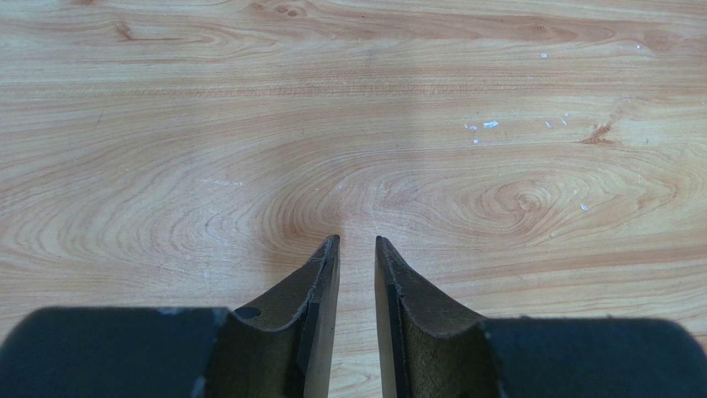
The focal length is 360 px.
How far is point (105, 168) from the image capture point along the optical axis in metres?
0.159

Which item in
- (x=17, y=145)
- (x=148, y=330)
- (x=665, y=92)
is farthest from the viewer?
(x=665, y=92)

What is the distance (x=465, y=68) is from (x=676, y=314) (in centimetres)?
21.4

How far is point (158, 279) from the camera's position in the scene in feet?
0.542

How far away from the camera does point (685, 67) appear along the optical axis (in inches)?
9.05

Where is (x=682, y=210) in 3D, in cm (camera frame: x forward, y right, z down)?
(23.3, 21.2, 0.5)

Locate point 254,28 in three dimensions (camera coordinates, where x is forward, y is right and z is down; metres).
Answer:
(0.172, -0.050, -0.084)

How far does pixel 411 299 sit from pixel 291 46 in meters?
0.143

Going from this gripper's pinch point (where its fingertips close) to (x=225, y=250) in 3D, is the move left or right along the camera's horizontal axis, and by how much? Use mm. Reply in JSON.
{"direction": "left", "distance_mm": 63}

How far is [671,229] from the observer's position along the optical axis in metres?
0.231

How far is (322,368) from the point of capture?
0.080 m

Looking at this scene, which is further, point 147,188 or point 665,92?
point 665,92

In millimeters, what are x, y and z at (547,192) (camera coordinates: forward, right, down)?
(210, 111, -6)

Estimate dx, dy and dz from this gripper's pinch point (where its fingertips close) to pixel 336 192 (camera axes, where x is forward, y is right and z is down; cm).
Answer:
(3.3, -1.0, -2.4)

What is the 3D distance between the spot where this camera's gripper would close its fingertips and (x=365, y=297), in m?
0.049

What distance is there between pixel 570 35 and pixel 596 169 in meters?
0.082

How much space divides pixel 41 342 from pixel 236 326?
0.053 feet

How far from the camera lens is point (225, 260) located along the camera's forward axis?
17.1cm

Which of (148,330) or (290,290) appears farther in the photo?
(290,290)

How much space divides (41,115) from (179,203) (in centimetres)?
6.7

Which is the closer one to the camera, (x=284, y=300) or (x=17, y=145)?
(x=284, y=300)

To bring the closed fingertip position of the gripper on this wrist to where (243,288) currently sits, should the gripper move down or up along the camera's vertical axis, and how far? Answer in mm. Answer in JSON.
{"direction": "down", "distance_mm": 23}

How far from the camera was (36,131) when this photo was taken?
0.153 metres

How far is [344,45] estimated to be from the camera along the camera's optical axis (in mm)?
181

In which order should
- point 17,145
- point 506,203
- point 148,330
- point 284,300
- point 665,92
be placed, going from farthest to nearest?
point 665,92 → point 506,203 → point 17,145 → point 284,300 → point 148,330

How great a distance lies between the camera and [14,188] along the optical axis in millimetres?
152

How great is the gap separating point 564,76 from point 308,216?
171mm
